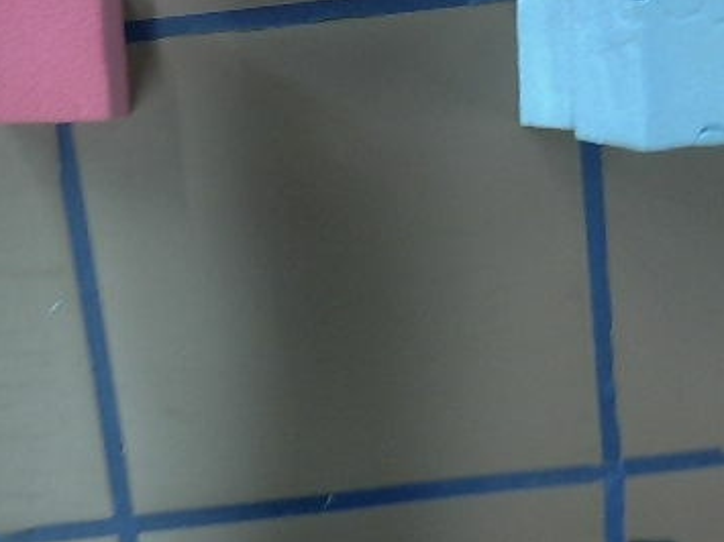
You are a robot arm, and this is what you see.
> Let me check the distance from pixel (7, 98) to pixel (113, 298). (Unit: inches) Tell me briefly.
The distance from pixel (7, 98) to pixel (113, 298) is 4.6 in.
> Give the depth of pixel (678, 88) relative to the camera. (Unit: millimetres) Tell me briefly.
The estimated depth of pixel (678, 88) from the camera is 334 mm.
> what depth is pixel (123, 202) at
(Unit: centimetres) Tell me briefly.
Pixel (123, 202) has a depth from the camera of 43.4 cm.
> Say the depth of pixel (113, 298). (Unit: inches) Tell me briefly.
Measured from the camera, pixel (113, 298) is 17.4 in away.
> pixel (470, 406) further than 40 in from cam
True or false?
false
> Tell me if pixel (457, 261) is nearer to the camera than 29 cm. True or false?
false
